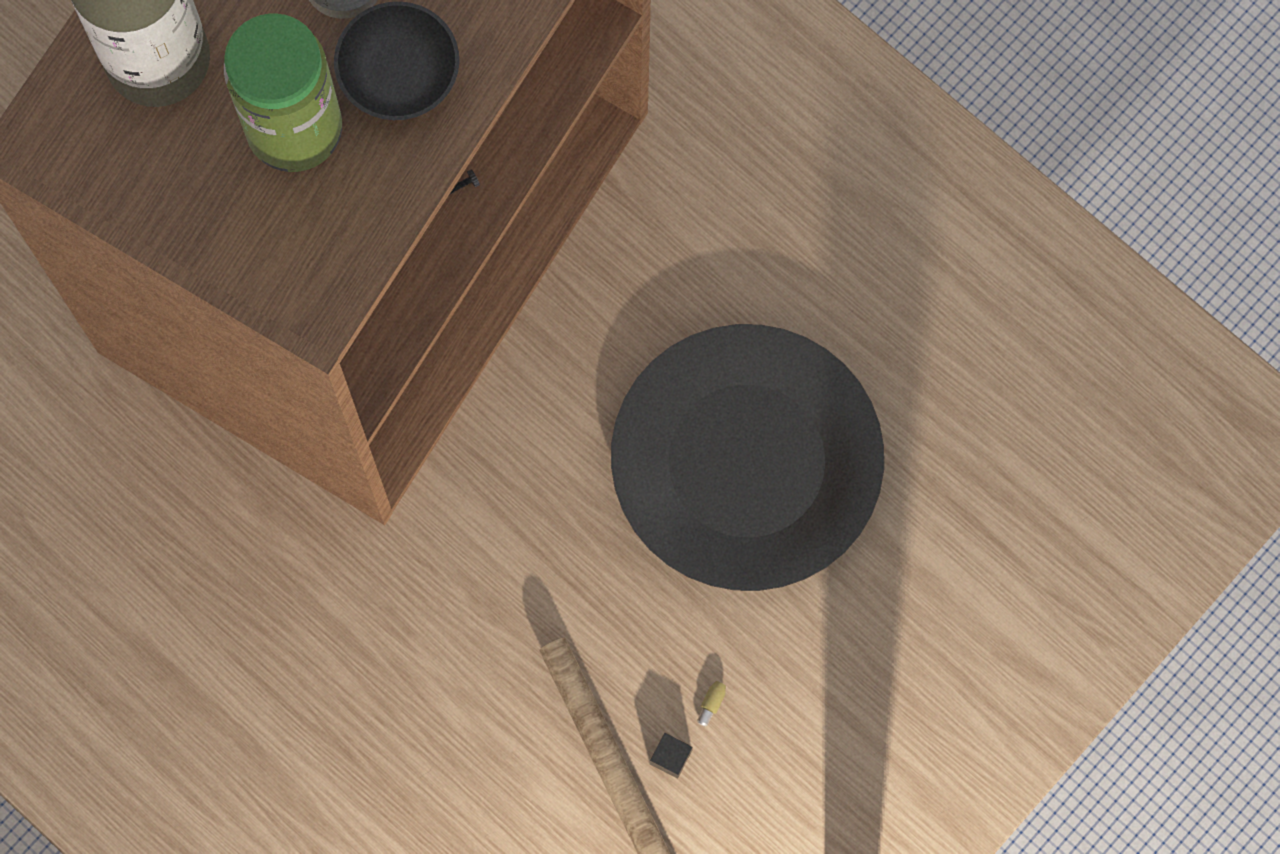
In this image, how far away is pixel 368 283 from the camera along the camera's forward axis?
2.170 meters

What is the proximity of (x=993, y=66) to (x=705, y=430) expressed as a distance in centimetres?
92.4

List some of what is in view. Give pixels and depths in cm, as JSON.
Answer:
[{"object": "plate", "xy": [747, 457], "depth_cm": 268.3}, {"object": "bowl", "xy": [396, 60], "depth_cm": 220.4}]

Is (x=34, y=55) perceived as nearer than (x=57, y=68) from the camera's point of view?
No

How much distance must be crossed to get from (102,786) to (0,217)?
516mm

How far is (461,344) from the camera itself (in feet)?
8.843

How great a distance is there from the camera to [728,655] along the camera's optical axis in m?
2.647

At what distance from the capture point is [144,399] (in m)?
2.696

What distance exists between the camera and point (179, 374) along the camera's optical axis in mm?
2548

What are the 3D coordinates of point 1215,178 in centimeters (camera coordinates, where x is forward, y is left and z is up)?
(341.8, -63.8, 27.5)

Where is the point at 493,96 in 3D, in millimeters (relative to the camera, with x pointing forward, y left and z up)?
(2202, 105, 236)

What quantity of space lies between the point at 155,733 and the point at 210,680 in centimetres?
6.4

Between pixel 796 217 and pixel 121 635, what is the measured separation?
69.4cm

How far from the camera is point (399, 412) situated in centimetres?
268.1

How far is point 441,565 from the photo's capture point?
2.663 m

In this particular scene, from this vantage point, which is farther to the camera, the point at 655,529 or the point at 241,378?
the point at 655,529

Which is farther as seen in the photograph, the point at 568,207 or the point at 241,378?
the point at 568,207

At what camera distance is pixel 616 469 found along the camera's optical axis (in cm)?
266.2
